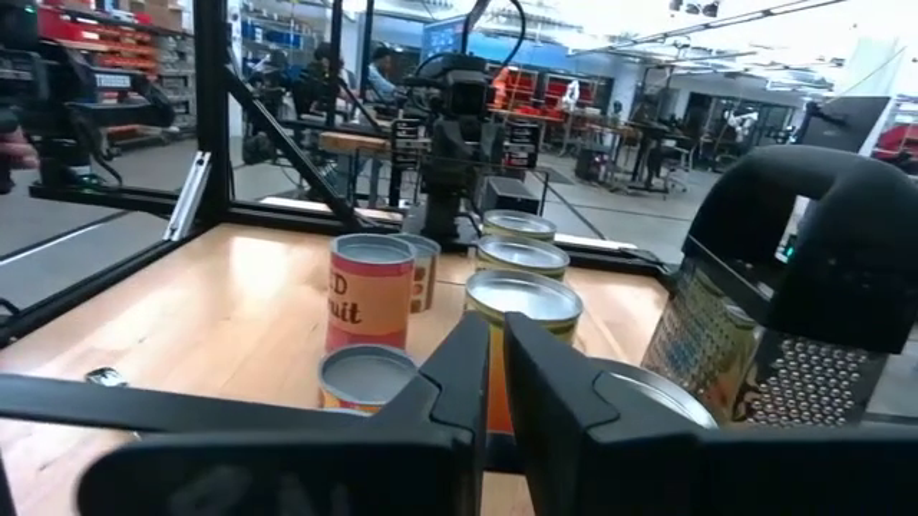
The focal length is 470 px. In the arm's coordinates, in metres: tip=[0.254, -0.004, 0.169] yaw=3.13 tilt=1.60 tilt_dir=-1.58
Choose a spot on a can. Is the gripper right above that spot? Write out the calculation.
Can: at (355, 273)
Going straight down, the gripper lands: below the picture
Error right in the picture ≈ -0.070 m
Error up in the picture ≈ 0.196 m
Picture right, in the arm's axes = (cos(yaw), sin(yaw)) = (cos(3.13), sin(3.13)) = (-1.000, 0.012)
Picture up, in the arm's axes = (-sin(yaw), cos(yaw)) = (-0.012, -1.000)
Move = error right · picture right + error up · picture up = -0.070 · (-1.000, 0.012) + 0.196 · (-0.012, -1.000) = (0.068, -0.197) m
Goal = tip + move = (0.254, -0.004) + (0.068, -0.197) = (0.322, -0.201) m
Distance to move = √(0.068² + (-0.197)²) = 0.208 m
Lined up (within 0.02 m)? 0.208 ≥ 0.02, so no
